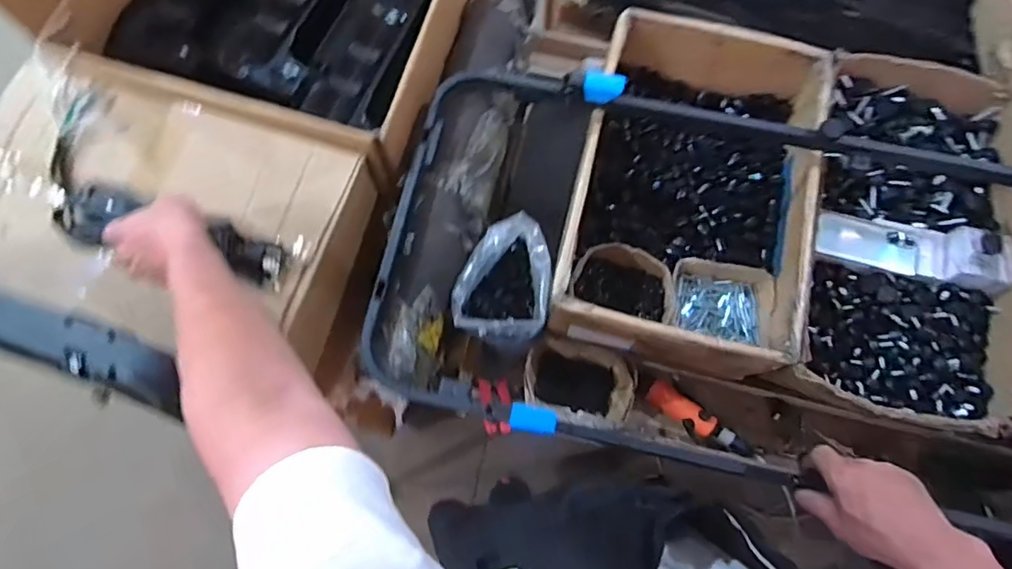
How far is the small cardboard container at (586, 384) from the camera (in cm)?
92.2
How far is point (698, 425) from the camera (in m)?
0.892
